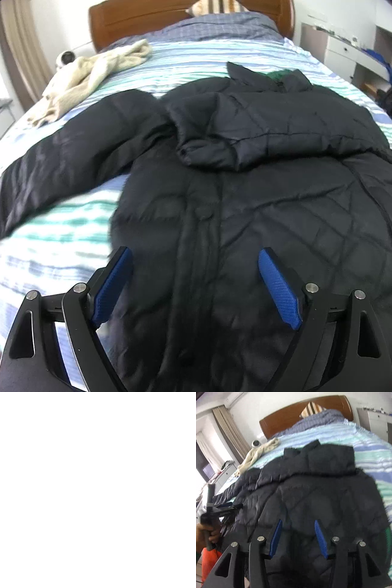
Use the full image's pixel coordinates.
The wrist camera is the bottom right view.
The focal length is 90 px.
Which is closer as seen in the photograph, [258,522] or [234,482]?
[258,522]

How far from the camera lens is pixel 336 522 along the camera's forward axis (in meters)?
0.134

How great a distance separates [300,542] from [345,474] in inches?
7.68

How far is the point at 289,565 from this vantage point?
104 millimetres

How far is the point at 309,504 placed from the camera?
6.89 inches

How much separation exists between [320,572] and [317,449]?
0.435 m

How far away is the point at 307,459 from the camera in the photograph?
0.314 m

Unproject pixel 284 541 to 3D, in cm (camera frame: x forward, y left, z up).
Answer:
(13.6, 1.7, -8.5)

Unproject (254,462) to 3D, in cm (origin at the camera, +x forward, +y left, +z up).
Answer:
(75.6, 35.4, 24.7)

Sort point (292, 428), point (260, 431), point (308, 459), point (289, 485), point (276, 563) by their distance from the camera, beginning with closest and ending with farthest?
point (276, 563) → point (289, 485) → point (308, 459) → point (292, 428) → point (260, 431)

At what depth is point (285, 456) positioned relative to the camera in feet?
1.570

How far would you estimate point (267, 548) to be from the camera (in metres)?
0.060

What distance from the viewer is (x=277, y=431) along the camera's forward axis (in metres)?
1.564

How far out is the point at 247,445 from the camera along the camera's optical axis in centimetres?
199.8

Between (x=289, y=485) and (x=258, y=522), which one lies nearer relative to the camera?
(x=258, y=522)

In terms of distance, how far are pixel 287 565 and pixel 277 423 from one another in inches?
77.33

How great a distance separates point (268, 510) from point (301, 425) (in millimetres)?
1495
